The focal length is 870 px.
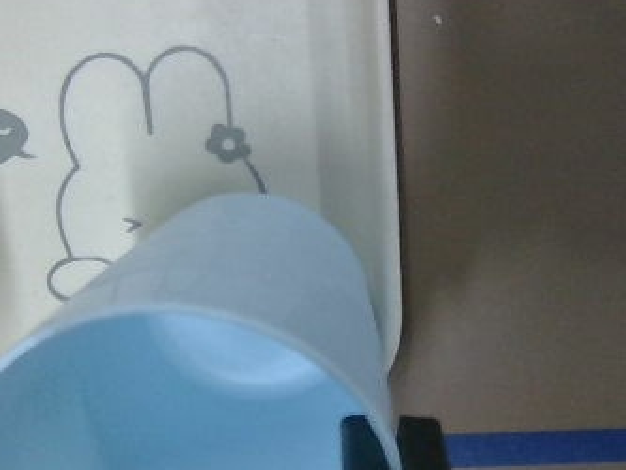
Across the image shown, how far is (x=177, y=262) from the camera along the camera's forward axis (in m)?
0.165

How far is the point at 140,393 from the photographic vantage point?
0.681 feet

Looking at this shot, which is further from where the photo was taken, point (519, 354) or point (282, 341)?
point (519, 354)

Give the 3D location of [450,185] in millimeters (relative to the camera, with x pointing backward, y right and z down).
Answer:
(-214, 34, -12)

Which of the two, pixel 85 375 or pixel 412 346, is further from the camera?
pixel 412 346

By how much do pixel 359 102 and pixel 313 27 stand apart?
21 millimetres

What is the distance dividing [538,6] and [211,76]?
79 mm

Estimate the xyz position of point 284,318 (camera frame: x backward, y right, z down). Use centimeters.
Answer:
(-15.0, -0.5, 1.4)

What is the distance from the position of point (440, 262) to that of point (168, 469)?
0.266ft

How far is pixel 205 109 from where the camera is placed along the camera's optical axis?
21.1 cm

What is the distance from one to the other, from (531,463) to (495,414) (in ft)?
0.056

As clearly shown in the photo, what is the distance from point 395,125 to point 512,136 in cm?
2.8

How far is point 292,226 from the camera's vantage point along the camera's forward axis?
0.656ft

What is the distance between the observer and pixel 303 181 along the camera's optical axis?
0.705ft

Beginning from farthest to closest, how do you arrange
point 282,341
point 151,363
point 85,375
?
point 151,363 → point 85,375 → point 282,341

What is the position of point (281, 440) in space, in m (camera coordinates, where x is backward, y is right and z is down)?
(-0.209, -0.007, 0.048)

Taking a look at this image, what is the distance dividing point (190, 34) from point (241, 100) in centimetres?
2.0

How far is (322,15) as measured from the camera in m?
0.202

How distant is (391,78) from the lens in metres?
0.208

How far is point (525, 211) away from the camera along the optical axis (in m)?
0.215

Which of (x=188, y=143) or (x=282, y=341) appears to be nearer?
(x=282, y=341)

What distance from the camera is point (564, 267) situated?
0.219 meters

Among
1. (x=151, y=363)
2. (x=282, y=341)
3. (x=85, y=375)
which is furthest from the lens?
(x=151, y=363)
